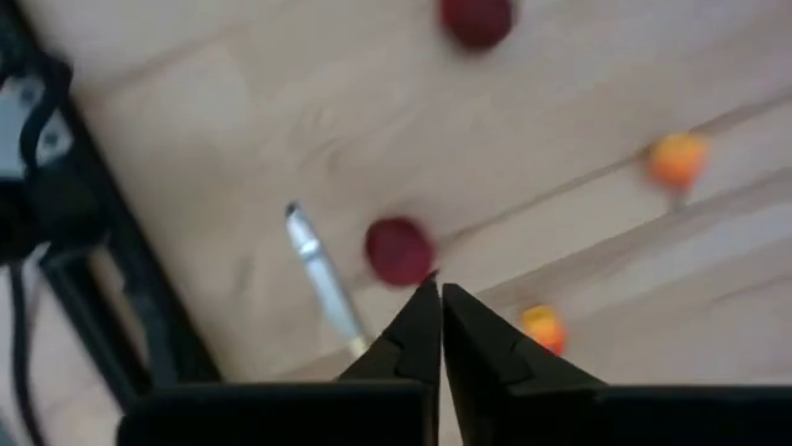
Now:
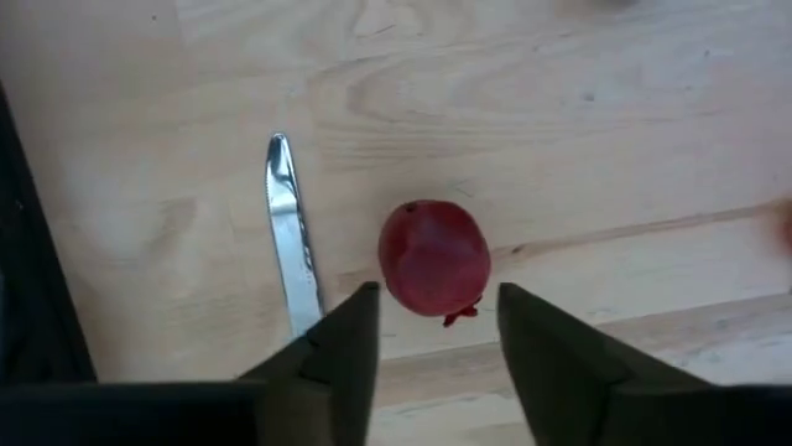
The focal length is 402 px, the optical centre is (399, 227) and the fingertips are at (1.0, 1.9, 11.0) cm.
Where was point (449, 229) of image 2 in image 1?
[398, 235]
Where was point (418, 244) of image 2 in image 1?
[382, 247]
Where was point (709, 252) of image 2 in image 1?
[599, 199]
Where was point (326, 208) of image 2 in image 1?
[332, 235]
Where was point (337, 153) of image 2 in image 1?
[330, 199]
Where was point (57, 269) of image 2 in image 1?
[187, 311]
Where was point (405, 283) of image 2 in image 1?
[382, 271]
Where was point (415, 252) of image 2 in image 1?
[381, 252]
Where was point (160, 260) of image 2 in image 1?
[243, 293]
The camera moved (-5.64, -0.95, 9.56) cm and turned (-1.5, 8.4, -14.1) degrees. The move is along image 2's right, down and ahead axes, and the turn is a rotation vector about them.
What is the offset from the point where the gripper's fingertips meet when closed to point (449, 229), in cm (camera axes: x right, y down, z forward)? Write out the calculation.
Match in image 1: (398, 235)
Lens distortion: small
Corrected for the turn = (398, 235) rotated by (1.5, -8.4, 14.1) degrees = (339, 217)
Parallax in x = 339 − 449 = -110 px
Pixels from centre = 339 − 399 = -60 px
Depth = (focal length × move right − pixels from centre × move ahead) / parallax = (402 × (-5.64) − (-60) × 9.56) / (-110) = (-2267.28 − (-573.6)) / (-110) = -1693.68 / (-110) = 15.4 cm
Right of the camera = (x − centre x) × depth / focal length = (449 − 399) × 15.4 / 402 = 1.9 cm
Down from the camera = (y − centre y) × depth / focal length = (229 − 227) × 15.4 / 402 = 0.1 cm
Offset = (right, down, depth) − fingertips = (1.9, 0.1, 15.4) − (1.0, 1.9, 11.0) = (0.9, -1.8, 4.4) cm
Between the fingers? no
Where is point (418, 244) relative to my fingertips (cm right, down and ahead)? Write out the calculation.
Match in image 1: (382, 247)
Lens distortion: small
Corrected for the turn = (382, 247) rotated by (1.5, -8.4, 14.1) degrees = (320, 225)
Parallax in x = 320 − 418 = -98 px
Pixels from centre = 320 − 399 = -79 px
Depth = (focal length × move right − pixels from centre × move ahead) / parallax = (402 × (-5.64) − (-79) × 9.56) / (-98) = (-2267.28 − (-755.24)) / (-98) = -1512.04 / (-98) = 15.4 cm
Right of the camera = (x − centre x) × depth / focal length = (418 − 399) × 15.4 / 402 = 0.7 cm
Down from the camera = (y − centre y) × depth / focal length = (244 − 227) × 15.4 / 402 = 0.7 cm
Offset = (right, down, depth) − fingertips = (0.7, 0.7, 15.4) − (1.0, 1.9, 11.0) = (-0.3, -1.2, 4.4) cm
Between the fingers? no
